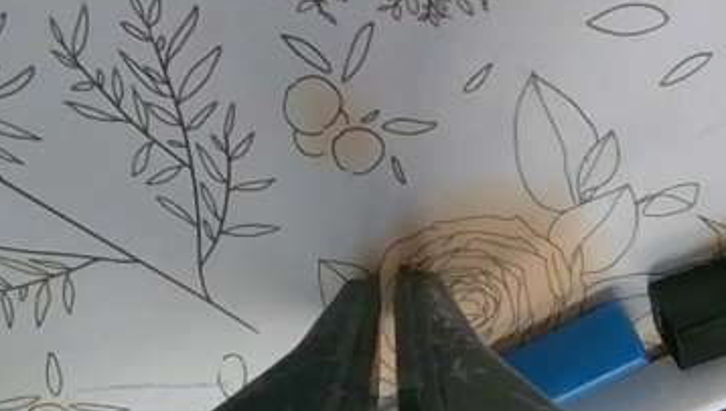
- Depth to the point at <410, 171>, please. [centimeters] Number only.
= 13.9
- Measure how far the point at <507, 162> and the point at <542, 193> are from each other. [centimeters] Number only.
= 0.9
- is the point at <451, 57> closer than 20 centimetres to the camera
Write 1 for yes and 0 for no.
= 1
